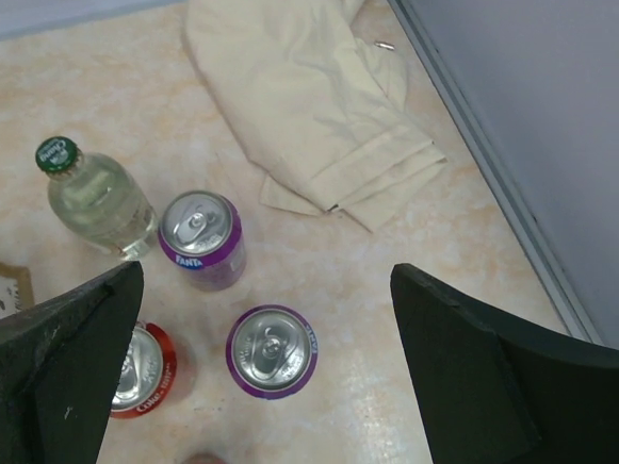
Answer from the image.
the green cap horizontal side vs hand: left
side offset from the gripper to the beverage at pixel (97, 198) (mm; use signs: + is right): -129
gripper tip distance to the purple can at pixel (200, 228) (mm): 172
left or right from the gripper to the pale beige cloth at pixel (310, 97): right
